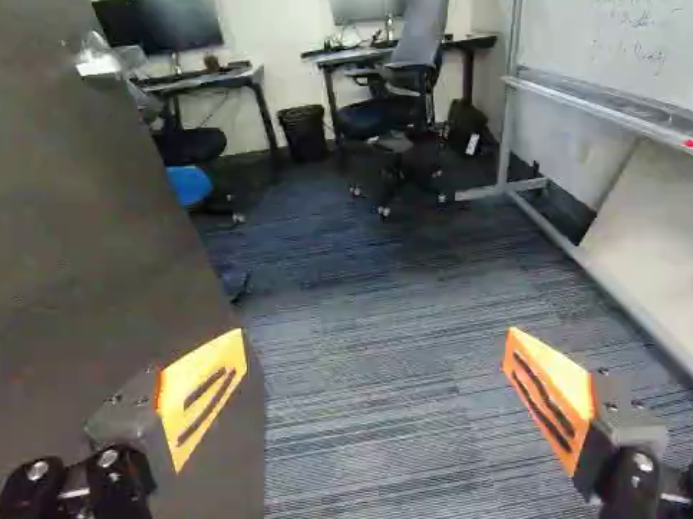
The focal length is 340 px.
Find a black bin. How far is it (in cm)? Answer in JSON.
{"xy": [304, 132], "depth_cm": 279.5}
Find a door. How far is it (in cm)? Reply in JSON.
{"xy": [12, 220], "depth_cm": 35.7}
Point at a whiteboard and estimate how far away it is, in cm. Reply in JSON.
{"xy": [686, 17], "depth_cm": 76.6}
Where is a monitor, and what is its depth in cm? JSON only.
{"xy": [162, 17], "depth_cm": 227.7}
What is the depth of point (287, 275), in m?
1.653
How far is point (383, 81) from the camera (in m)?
2.073
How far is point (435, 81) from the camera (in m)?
1.757
